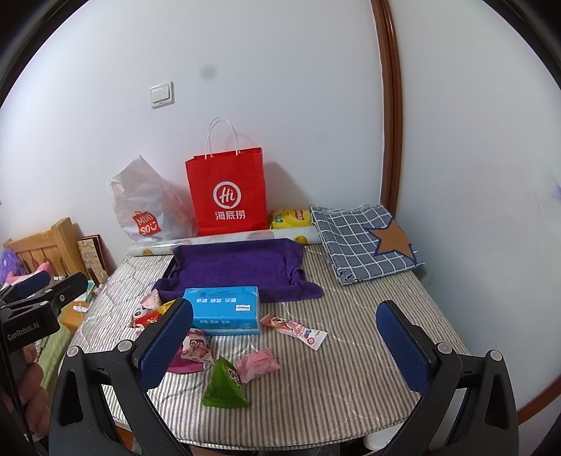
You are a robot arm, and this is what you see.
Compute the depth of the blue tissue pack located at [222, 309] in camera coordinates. 363 millimeters.
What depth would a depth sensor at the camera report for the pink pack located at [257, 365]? 298 millimeters.
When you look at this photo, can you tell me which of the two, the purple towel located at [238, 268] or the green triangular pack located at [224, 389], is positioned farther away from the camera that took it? The purple towel.
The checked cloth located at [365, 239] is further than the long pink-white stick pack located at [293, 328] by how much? 229 millimeters.
